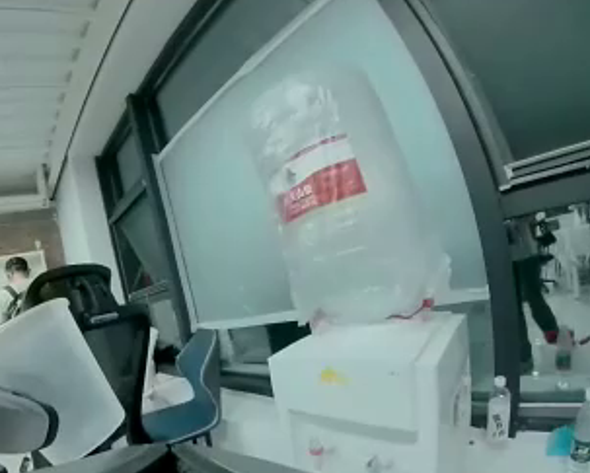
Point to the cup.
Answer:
(45, 370)

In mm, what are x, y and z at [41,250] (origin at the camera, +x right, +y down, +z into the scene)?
(-2738, 17, 2462)

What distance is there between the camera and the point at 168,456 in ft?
0.248

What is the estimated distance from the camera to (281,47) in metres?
1.311

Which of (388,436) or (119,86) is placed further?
(119,86)

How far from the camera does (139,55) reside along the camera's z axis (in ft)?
5.551

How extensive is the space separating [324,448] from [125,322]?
22.78 inches

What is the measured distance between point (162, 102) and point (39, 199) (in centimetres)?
203.0

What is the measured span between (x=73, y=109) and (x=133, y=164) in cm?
69.3

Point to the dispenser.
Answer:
(378, 400)

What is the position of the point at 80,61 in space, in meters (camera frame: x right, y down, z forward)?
(-1.392, -1.395, 1.686)

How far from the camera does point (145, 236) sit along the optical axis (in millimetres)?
2136

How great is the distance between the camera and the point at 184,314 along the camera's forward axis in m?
1.787

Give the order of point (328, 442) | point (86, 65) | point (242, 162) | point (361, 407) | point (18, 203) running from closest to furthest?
point (361, 407), point (328, 442), point (242, 162), point (86, 65), point (18, 203)

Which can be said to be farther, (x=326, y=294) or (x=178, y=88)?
(x=178, y=88)

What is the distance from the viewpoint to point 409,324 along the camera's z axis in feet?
1.672

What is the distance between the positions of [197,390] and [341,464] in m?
0.841

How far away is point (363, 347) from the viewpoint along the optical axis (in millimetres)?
452

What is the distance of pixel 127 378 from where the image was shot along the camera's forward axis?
67.1 centimetres
